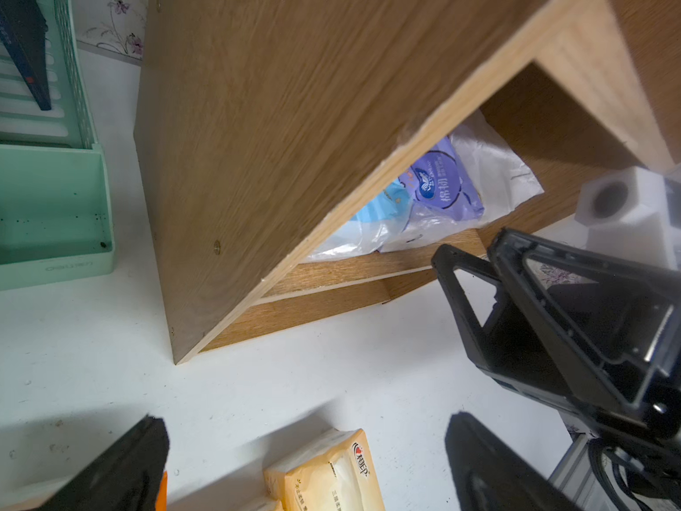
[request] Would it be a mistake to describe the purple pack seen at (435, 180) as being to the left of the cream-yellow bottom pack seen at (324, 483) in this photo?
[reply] yes
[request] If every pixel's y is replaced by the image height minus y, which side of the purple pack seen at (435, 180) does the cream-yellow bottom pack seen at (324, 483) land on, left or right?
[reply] left
